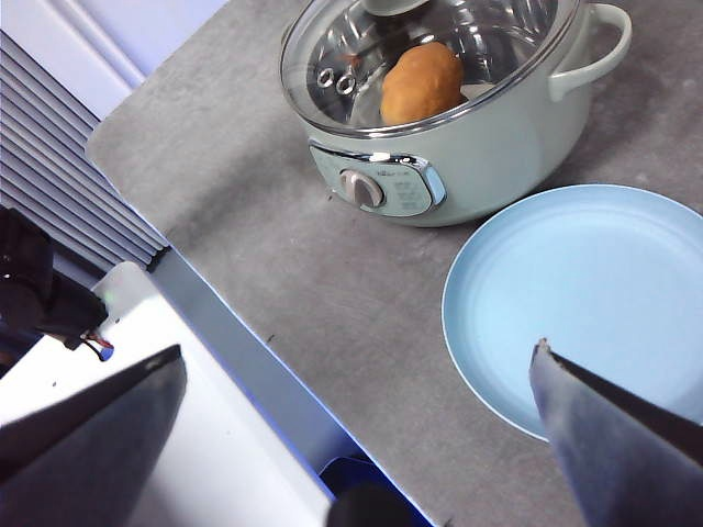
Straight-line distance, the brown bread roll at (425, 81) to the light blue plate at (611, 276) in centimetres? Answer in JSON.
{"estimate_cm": 20.6}
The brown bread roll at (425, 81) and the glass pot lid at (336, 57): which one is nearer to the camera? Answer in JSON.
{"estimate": "brown bread roll"}
